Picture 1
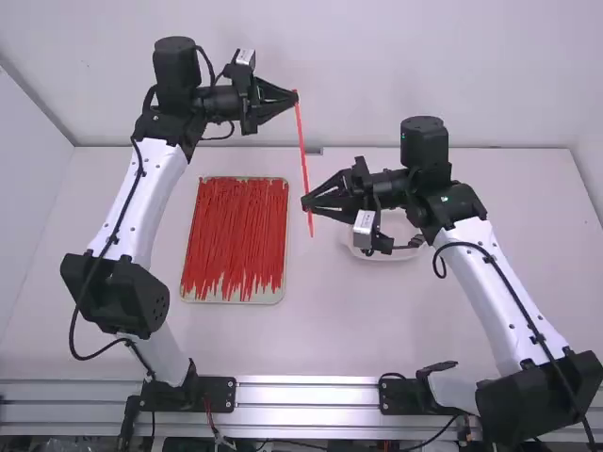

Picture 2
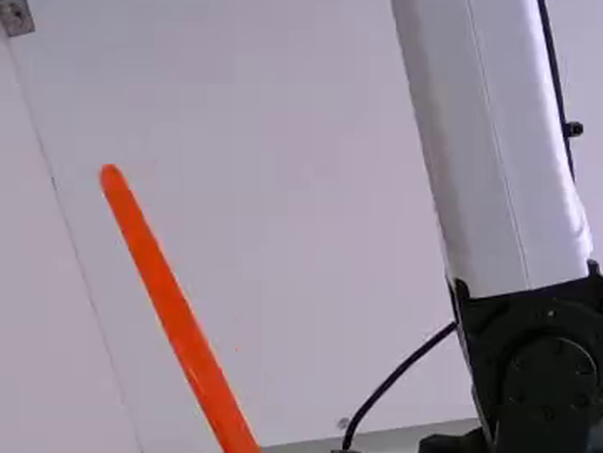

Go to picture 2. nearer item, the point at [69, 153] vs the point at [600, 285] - the point at [600, 285]
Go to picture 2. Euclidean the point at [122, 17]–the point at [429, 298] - 20.2 inches
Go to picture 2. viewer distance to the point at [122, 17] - 30.9 inches
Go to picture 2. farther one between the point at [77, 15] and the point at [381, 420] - the point at [381, 420]
